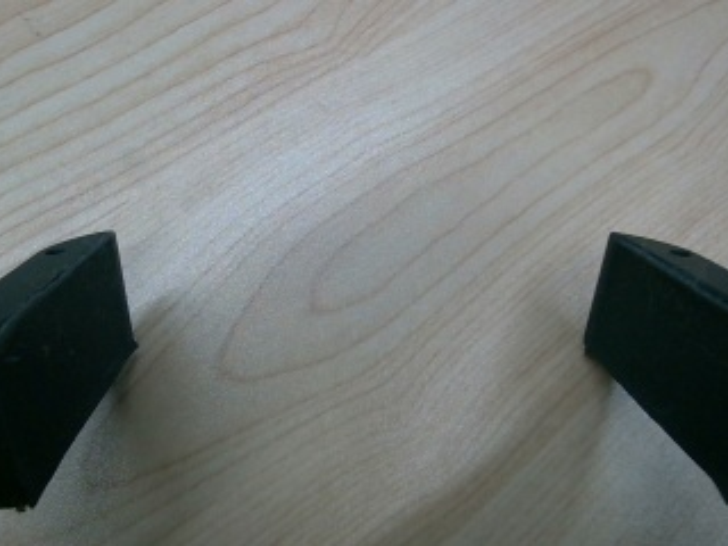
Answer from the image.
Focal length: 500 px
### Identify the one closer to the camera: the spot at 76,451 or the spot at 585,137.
the spot at 76,451

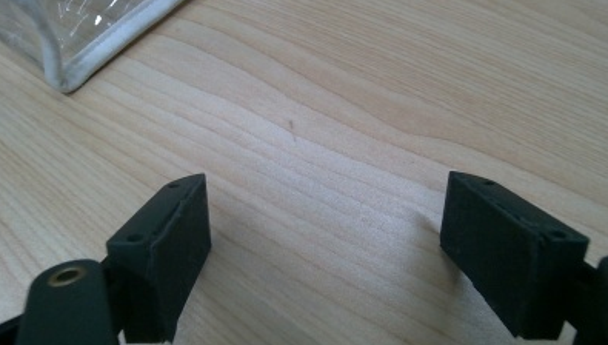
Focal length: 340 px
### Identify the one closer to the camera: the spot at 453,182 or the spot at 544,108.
the spot at 453,182

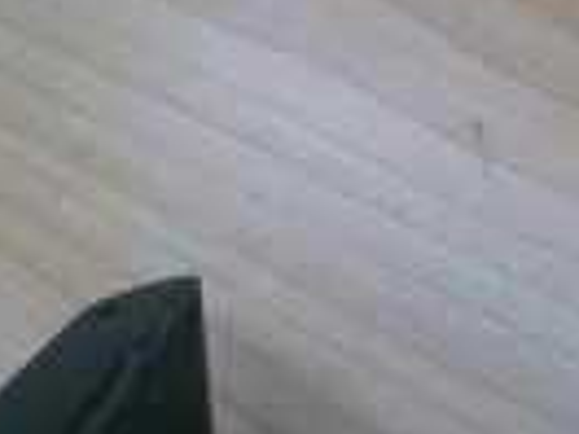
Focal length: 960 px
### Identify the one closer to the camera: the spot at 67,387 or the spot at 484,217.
the spot at 67,387

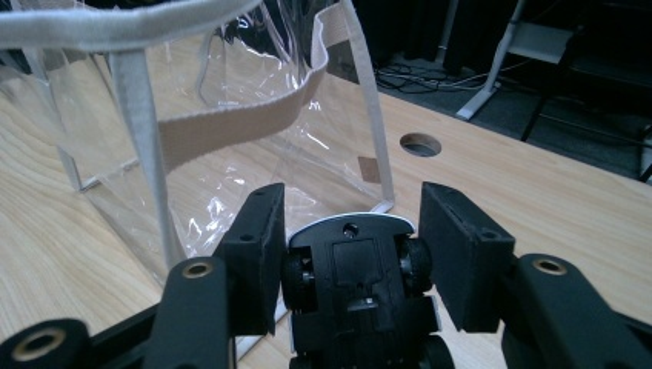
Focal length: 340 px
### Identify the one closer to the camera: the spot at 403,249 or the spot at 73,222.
the spot at 403,249

